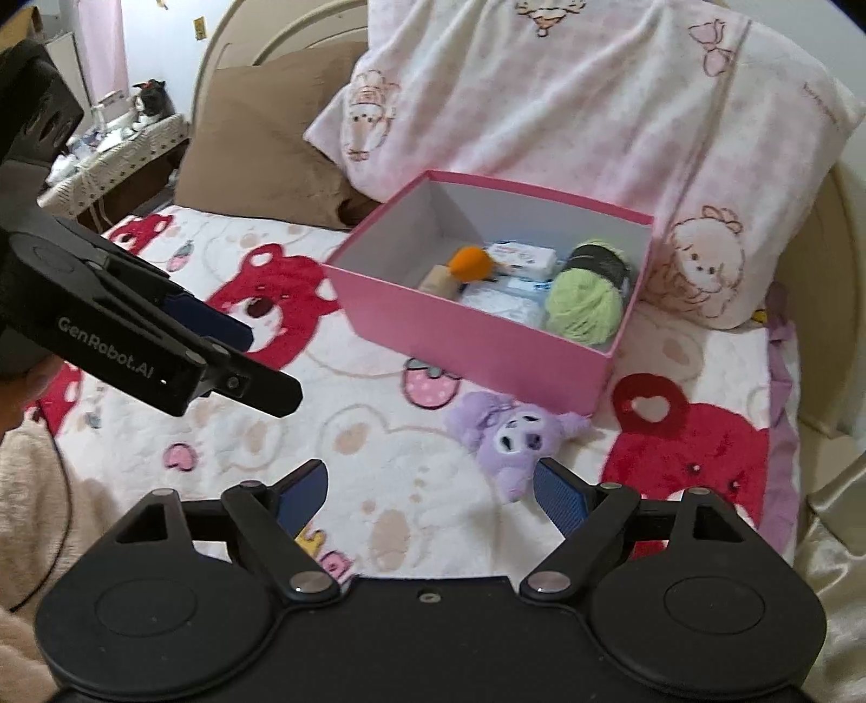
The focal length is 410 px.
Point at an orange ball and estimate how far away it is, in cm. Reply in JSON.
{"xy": [474, 263], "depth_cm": 41.6}
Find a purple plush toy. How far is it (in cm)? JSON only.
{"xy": [514, 438], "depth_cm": 31.0}
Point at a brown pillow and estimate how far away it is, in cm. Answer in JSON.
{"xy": [260, 141], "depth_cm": 58.9}
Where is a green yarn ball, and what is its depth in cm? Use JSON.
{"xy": [585, 309], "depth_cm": 35.0}
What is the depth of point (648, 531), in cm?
7.9
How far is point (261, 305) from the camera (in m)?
0.507
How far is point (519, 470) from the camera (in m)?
0.294
